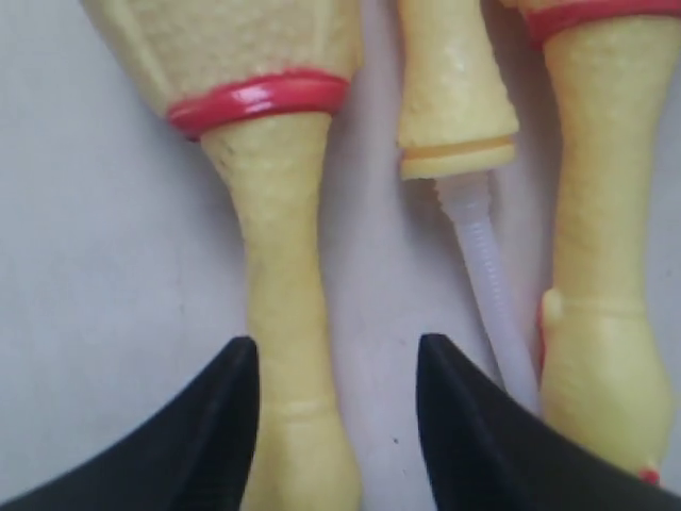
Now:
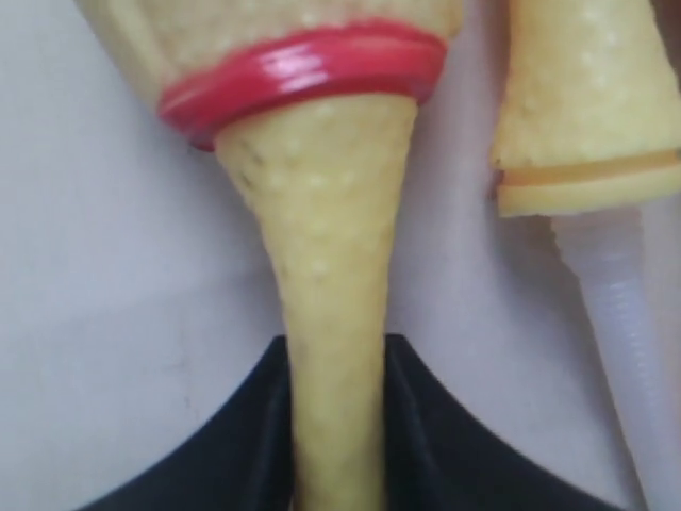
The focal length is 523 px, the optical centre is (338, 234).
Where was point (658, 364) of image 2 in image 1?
[505, 278]
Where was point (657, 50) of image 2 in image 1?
[490, 73]
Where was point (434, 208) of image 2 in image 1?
[359, 173]
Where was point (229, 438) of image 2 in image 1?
on the gripper
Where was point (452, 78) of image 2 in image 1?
[371, 83]
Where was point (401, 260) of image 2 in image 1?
[336, 210]
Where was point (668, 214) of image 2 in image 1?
[515, 178]
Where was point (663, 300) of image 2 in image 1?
[511, 237]
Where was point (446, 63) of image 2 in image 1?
[366, 72]
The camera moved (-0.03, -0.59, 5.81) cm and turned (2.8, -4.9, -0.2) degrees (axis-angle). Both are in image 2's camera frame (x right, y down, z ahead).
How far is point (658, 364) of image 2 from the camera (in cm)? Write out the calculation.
Same point in image 1: (505, 278)
Lens distortion: small
With the camera's turn undone = (505, 278) rotated by (-2.8, 4.9, 0.2) degrees = (557, 306)
Disparity in x = 557 − 658 = -101 px
Pixels from centre = 557 − 338 = 219 px
Depth = (focal length × move right − pixels from centre × move ahead) / disparity = (523 × (-0.03) − 219 × 5.81) / (-101) = (-15.69 − 1272.39) / (-101) = -1288.08 / (-101) = 12.8 cm
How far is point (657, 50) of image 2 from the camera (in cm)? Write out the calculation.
Same point in image 1: (490, 73)
Lens distortion: small
With the camera's turn undone = (490, 73) rotated by (-2.8, 4.9, 0.2) degrees = (538, 97)
Disparity in x = 538 − 657 = -119 px
Pixels from centre = 538 − 338 = 200 px
Depth = (focal length × move right − pixels from centre × move ahead) / disparity = (523 × (-0.03) − 200 × 5.81) / (-119) = (-15.69 − 1162) / (-119) = -1177.69 / (-119) = 9.9 cm
